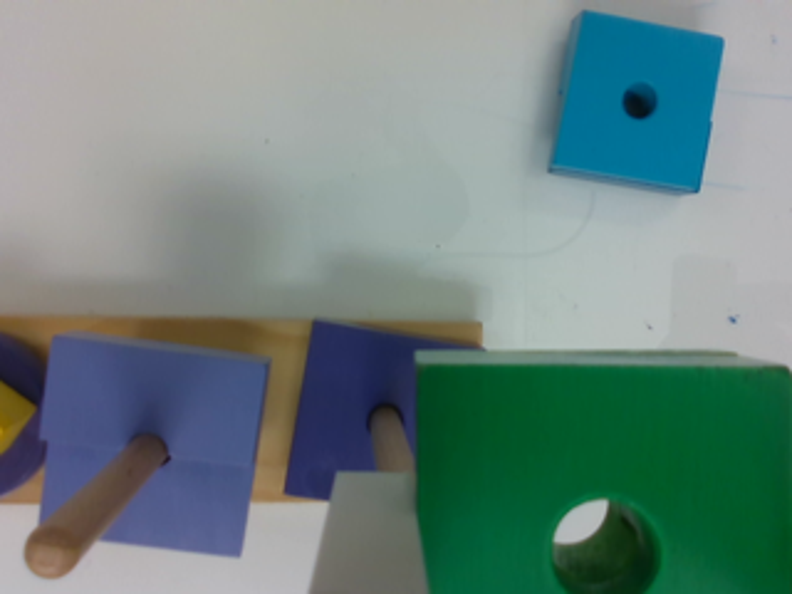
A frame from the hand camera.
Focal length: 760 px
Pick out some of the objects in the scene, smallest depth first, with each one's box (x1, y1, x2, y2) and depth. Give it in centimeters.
1. blue square block: [42, 332, 270, 557]; 27.6 cm
2. yellow block: [0, 381, 37, 455]; 30.6 cm
3. purple round block: [0, 334, 47, 495]; 31.9 cm
4. purple square block: [285, 322, 470, 500]; 33.1 cm
5. wooden peg board: [0, 317, 483, 502]; 34.5 cm
6. blue square block: [549, 12, 723, 193]; 35.6 cm

